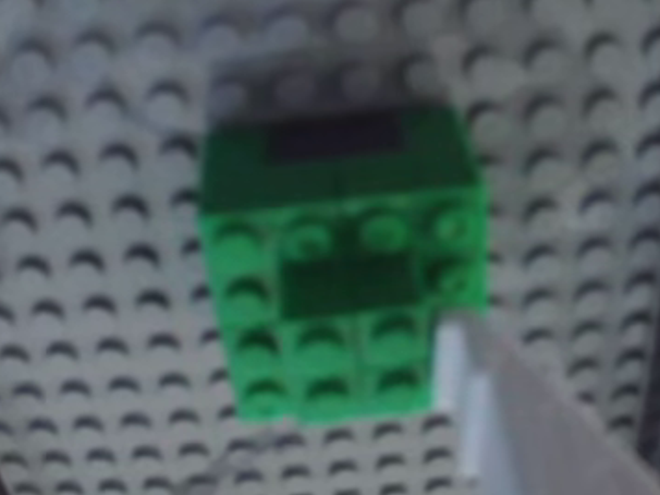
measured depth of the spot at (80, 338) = 14.9 centimetres
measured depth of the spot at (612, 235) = 15.7 centimetres
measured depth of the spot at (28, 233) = 13.2 centimetres
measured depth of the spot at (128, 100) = 12.1 centimetres
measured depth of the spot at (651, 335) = 17.6 centimetres
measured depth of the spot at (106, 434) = 16.5 centimetres
